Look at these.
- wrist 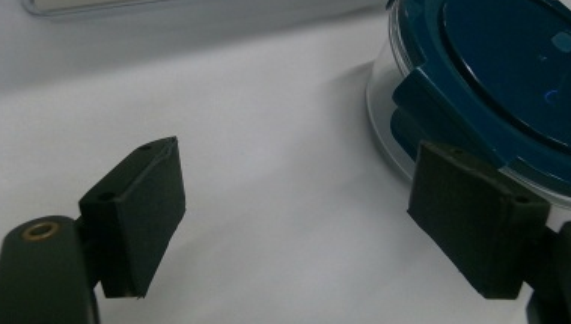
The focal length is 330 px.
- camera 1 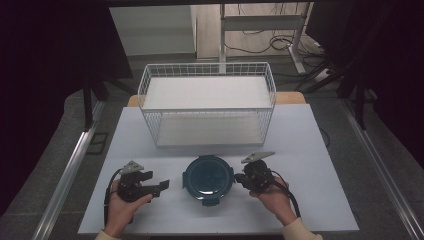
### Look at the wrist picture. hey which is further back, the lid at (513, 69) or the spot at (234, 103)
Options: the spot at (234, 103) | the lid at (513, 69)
the spot at (234, 103)

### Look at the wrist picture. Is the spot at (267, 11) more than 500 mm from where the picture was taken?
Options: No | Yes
No

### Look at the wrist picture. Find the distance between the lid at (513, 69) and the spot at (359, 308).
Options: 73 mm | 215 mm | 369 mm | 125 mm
125 mm

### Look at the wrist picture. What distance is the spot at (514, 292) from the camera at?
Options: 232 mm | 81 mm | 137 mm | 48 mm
81 mm

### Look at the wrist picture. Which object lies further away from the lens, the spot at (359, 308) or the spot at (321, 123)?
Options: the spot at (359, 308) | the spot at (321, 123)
the spot at (321, 123)

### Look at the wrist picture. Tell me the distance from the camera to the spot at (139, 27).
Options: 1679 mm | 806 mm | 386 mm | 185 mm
185 mm

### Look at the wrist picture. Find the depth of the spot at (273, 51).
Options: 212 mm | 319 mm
212 mm

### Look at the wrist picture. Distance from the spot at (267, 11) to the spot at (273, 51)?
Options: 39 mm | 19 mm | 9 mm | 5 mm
39 mm

